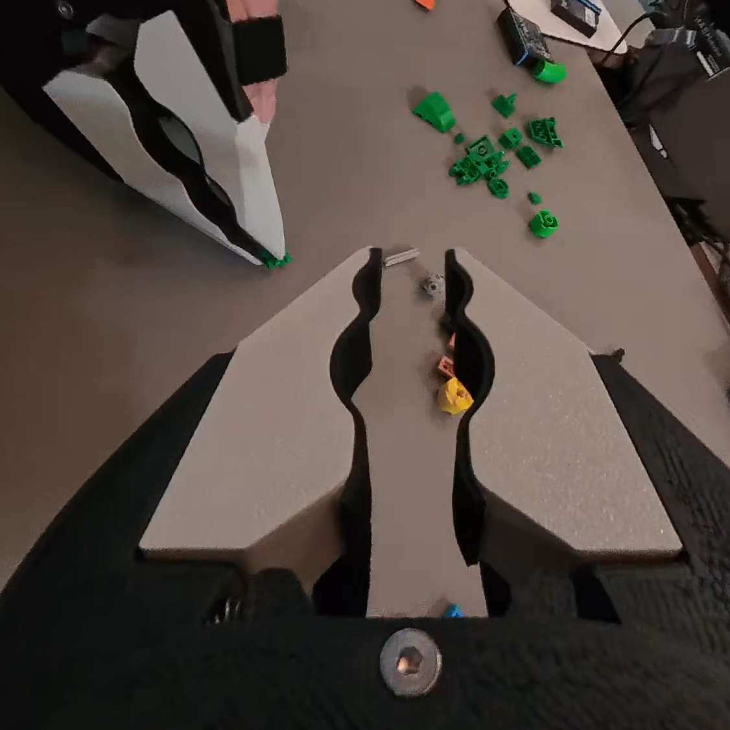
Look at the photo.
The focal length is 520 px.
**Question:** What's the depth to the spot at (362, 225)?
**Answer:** approximately 27.6 cm

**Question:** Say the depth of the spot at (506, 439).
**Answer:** approximately 7.9 cm

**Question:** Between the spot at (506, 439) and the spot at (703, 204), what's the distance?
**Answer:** approximately 50.2 cm

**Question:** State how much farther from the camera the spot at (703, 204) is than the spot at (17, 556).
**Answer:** approximately 26.8 cm

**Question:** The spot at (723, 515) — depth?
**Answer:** approximately 6.6 cm

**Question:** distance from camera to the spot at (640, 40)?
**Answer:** approximately 52.5 cm

